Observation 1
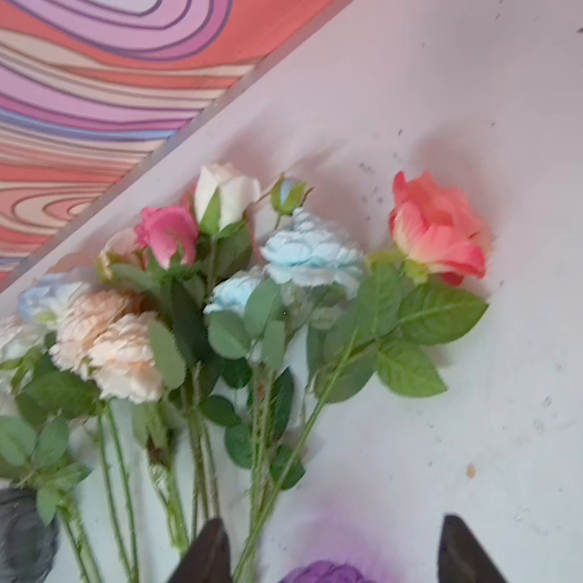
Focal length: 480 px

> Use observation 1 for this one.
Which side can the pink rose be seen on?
right
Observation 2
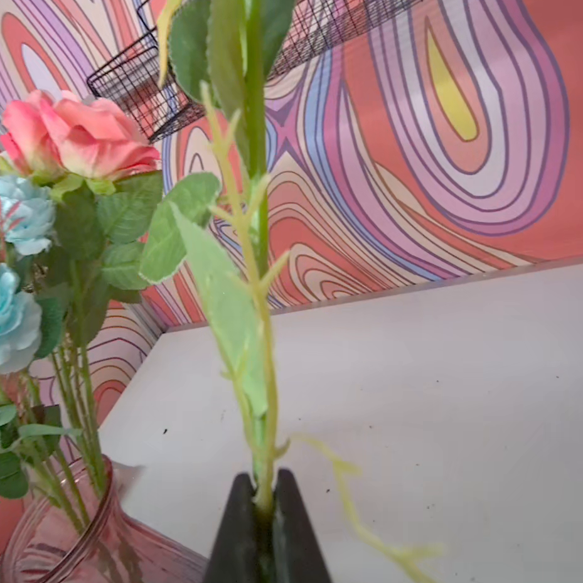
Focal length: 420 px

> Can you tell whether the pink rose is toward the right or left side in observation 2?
left
